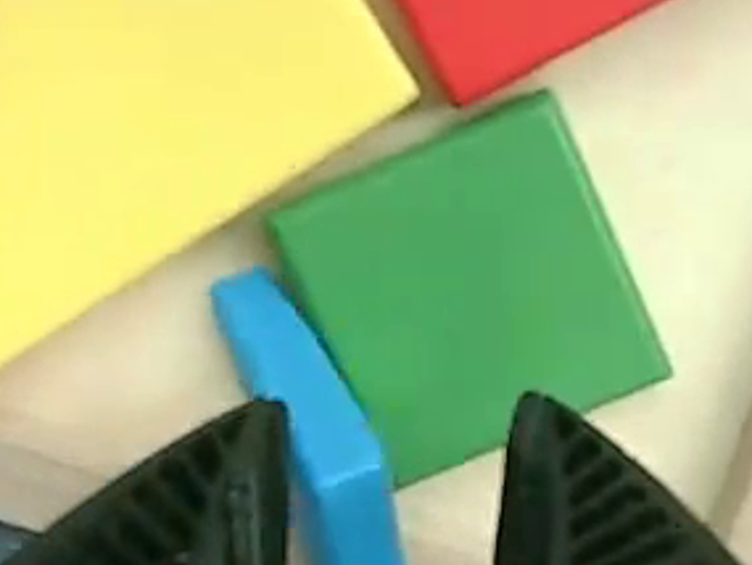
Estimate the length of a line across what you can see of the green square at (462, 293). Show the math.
Actual size ≈ 3.4 cm
Edge pixels: (331, 351), (611, 229)
Size in the image = sqrt((611 - 331)^2 + (351 - 229)^2) = 305 px
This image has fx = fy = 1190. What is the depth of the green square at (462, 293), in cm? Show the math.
Distance from the camera = focal length * actual size / size in the image = 1190 * 3.4 / 305 = 13.3 cm
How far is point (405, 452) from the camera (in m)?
0.14
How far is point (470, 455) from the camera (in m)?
0.14
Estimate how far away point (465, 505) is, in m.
0.14
